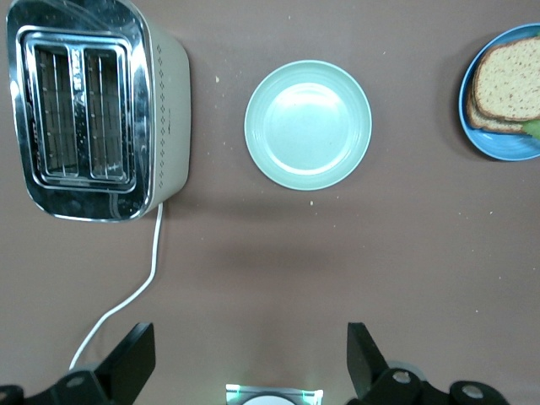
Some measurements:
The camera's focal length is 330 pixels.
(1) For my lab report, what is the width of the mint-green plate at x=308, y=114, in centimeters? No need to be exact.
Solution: 20 cm
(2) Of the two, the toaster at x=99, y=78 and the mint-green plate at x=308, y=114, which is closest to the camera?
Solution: the toaster
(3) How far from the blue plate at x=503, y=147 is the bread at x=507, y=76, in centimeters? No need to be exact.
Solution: 11 cm
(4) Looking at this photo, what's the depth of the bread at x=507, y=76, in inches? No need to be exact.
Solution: 19 in
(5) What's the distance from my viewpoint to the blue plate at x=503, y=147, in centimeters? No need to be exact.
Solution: 53 cm
